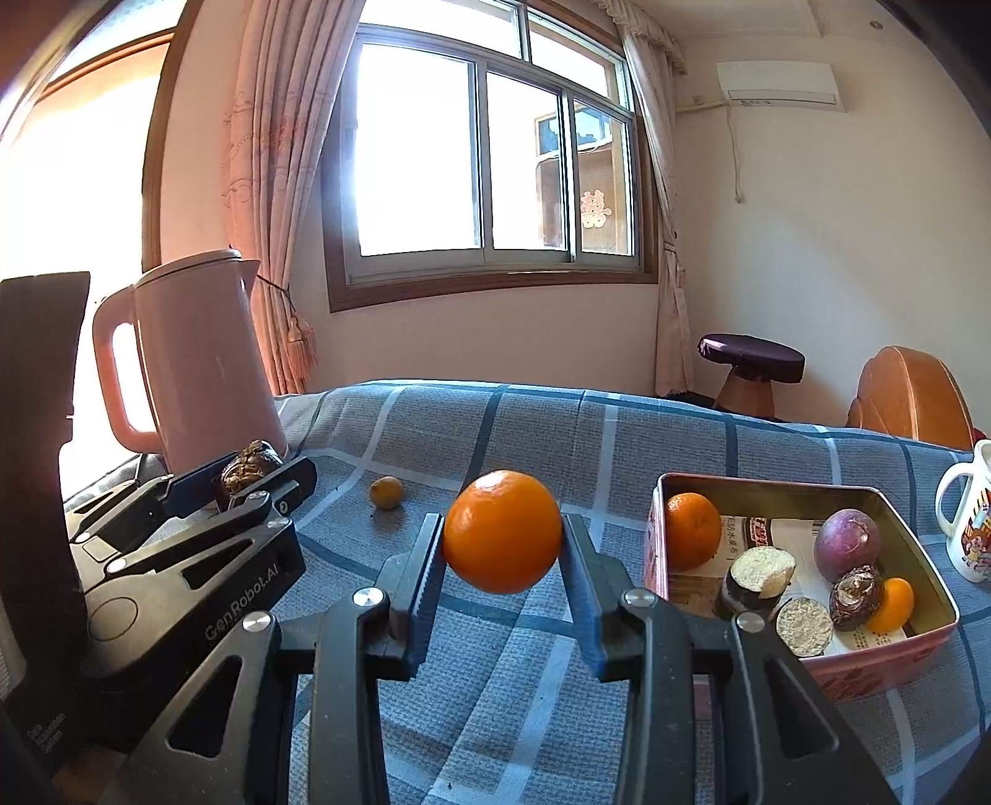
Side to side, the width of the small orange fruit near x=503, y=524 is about 3.5 centimetres.
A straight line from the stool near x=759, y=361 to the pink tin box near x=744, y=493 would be 168.7 centimetres long.
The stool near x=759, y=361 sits 148.5 centimetres from the camera.
